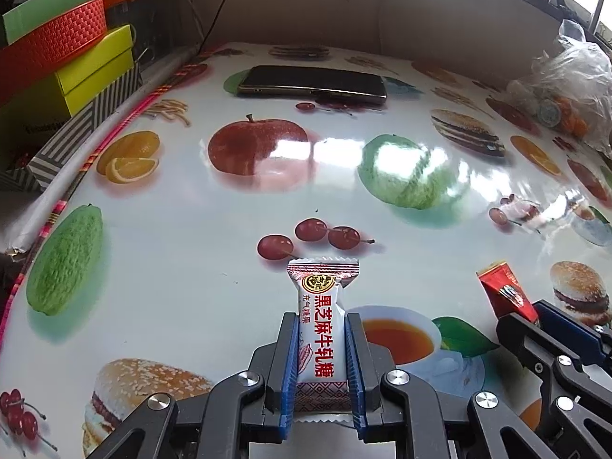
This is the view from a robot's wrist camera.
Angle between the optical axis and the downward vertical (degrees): 38
